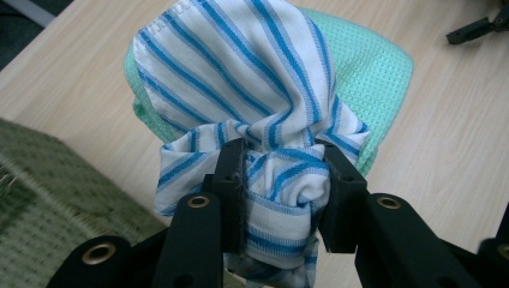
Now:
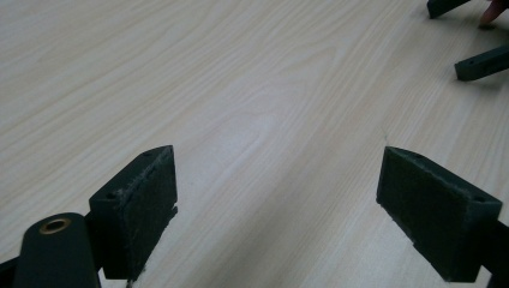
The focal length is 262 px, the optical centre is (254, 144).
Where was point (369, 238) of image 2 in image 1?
[387, 161]
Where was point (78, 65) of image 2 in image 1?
hidden
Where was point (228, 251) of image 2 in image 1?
hidden
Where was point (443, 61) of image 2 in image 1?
[437, 30]
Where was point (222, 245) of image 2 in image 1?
hidden
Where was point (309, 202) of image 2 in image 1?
hidden
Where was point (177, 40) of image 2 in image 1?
hidden
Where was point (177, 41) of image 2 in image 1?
hidden
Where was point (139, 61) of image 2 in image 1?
hidden
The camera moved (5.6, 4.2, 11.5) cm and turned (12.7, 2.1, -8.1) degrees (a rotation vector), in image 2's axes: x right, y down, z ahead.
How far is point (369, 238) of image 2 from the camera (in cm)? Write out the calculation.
Same point in image 1: (387, 161)
Lens distortion: small
Corrected for the turn = (387, 161) rotated by (-12.7, -2.1, 8.1) degrees = (373, 239)
Parallax in x = 373 - 369 = 4 px, too small to triangulate
Depth ≈ 16.8 cm
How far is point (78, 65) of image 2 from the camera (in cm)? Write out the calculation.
Same point in image 1: hidden, so can't triangulate
Depth ≈ 22.5 cm
